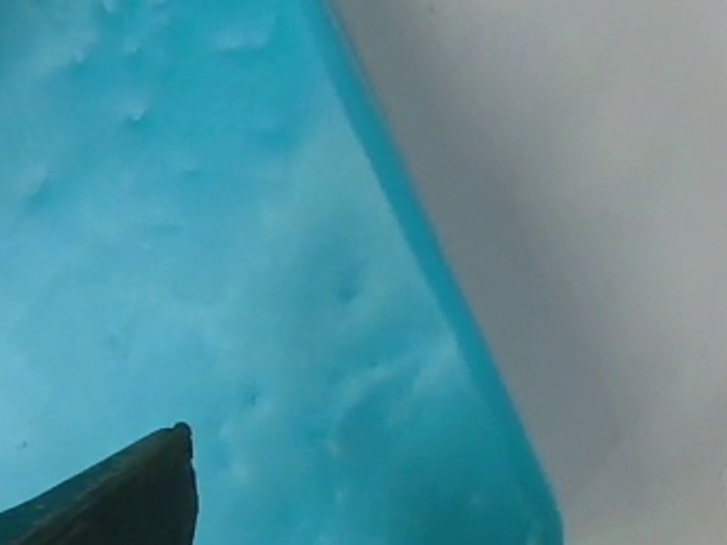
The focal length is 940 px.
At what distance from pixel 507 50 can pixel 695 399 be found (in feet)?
0.337

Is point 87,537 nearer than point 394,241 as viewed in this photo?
Yes

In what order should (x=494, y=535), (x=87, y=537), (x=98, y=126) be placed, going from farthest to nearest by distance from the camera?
(x=98, y=126), (x=494, y=535), (x=87, y=537)

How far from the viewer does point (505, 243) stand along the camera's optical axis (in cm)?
24.3

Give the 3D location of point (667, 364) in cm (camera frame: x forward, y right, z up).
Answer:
(23.5, 7.9, -2.4)

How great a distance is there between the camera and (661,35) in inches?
9.27

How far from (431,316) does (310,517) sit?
4.7 cm

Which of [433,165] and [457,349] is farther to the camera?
[433,165]

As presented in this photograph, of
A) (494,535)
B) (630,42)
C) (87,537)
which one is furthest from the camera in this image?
(630,42)

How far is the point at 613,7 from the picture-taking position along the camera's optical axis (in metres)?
0.238

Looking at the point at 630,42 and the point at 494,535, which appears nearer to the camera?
the point at 494,535

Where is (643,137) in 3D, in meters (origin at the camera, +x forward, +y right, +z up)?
(0.236, 0.072, 0.035)

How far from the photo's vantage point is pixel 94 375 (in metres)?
0.199

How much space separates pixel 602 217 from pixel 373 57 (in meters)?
0.073

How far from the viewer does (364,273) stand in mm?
185

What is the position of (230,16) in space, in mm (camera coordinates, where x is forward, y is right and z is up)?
(192, -25, 50)

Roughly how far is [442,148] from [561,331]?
0.057m

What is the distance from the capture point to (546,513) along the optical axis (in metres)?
0.177

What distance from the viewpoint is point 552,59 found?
241 millimetres

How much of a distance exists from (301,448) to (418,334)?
3.3cm

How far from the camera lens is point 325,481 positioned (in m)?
0.187

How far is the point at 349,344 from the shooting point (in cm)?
18.6

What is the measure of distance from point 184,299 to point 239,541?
0.050 metres
